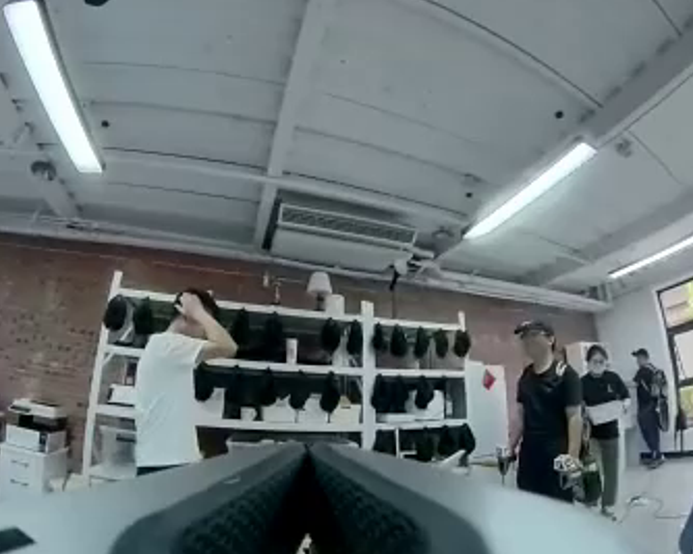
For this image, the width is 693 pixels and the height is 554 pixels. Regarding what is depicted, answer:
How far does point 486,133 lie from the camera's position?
2198 millimetres

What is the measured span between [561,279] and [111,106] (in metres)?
5.639

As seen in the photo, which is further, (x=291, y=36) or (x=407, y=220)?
(x=407, y=220)

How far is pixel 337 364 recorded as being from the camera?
2525 mm

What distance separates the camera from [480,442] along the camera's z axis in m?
2.740

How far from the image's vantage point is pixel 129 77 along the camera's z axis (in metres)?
1.567

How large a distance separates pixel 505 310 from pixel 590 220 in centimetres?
174.0

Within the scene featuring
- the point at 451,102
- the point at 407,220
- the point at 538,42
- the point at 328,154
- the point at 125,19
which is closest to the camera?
the point at 125,19

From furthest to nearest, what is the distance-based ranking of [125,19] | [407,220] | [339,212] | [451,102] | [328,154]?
[407,220]
[339,212]
[328,154]
[451,102]
[125,19]

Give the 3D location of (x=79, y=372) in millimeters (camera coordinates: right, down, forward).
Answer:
(-2442, 875, 2224)

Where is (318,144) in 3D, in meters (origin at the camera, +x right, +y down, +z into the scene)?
(-0.200, -1.014, 2.294)

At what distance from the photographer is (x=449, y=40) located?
1.553 m

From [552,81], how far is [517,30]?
1.607 ft

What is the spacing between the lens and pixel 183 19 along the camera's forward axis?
1.315 m

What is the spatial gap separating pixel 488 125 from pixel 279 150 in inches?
60.07

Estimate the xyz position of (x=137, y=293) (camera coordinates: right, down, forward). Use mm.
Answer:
(-1578, 117, 2078)

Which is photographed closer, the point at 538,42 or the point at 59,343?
the point at 538,42

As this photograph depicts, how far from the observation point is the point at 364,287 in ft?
11.927

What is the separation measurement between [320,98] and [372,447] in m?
2.584

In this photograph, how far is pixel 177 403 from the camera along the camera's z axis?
1.250 m

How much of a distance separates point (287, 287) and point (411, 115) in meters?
2.084

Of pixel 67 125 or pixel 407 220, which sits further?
pixel 407 220

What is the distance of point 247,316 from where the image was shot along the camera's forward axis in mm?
2324
